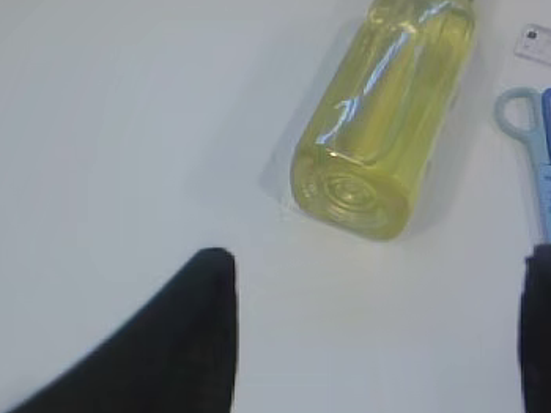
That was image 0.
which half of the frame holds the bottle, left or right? right
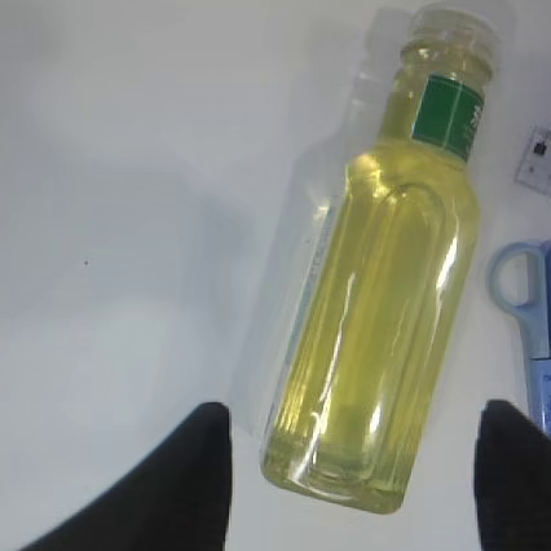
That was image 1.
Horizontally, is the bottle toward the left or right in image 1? right
